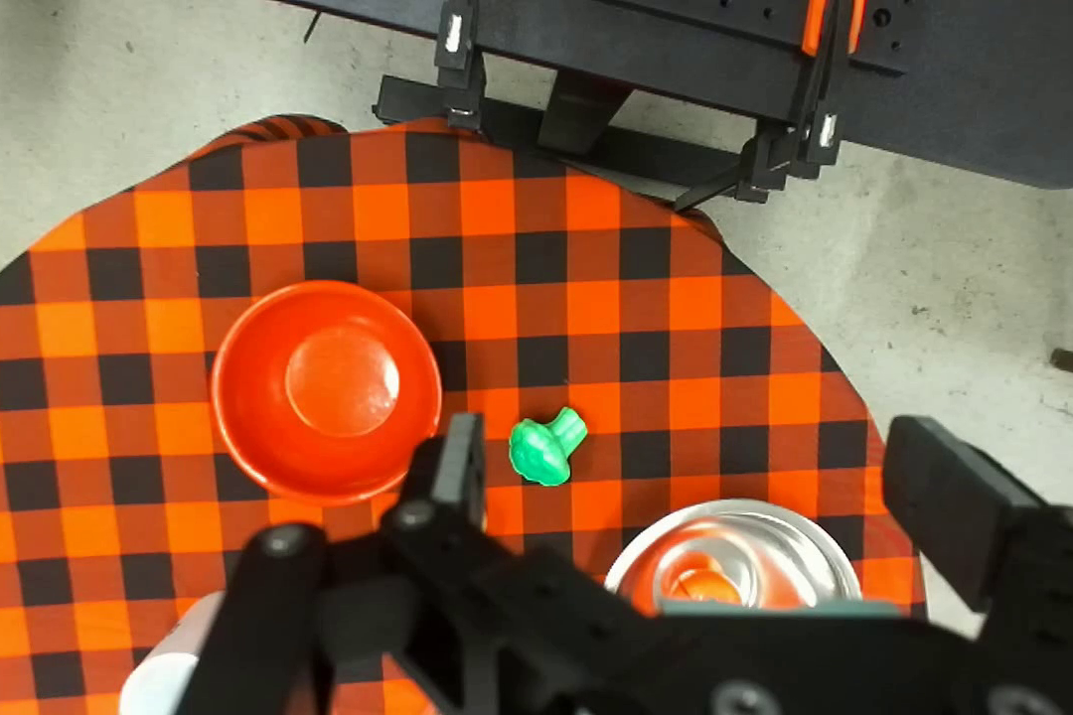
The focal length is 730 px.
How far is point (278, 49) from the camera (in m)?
1.166
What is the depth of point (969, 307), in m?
1.315
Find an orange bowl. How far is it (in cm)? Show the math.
Pixel: (325, 368)
Opposite edges: (258, 482), (389, 303)
Apparent size = sqrt((389 - 258)**2 + (482 - 303)**2) = 222 px
True size ~ 16.0 cm
Depth = focal length * true size / apparent size = 730 * 16.0 / 222 = 52.6 cm
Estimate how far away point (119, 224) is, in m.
0.557
